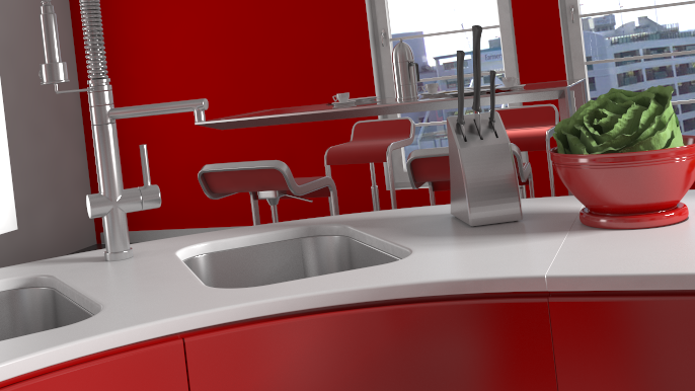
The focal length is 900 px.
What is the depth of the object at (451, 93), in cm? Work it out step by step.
Endpoints: (425, 97), (472, 89)
Real size: about 21.9 cm
Apparent size = sqrt((472 - 425)^2 + (97 - 89)^2) = 48 px
Distance from the camera = focal length * real size / apparent size = 900 * 21.9 / 48 = 410.6 cm
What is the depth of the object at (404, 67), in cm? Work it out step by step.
Endpoints: (401, 39), (406, 101)
Real size: about 29.2 cm
Apparent size = sqrt((406 - 401)^2 + (101 - 39)^2) = 62 px
Distance from the camera = focal length * real size / apparent size = 900 * 29.2 / 62 = 423.9 cm
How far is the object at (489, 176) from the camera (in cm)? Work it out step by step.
Endpoints: (474, 113), (487, 225)
Real size: about 19.3 cm
Apparent size = sqrt((487 - 474)^2 + (225 - 113)^2) = 113 px
Distance from the camera = focal length * real size / apparent size = 900 * 19.3 / 113 = 153.7 cm
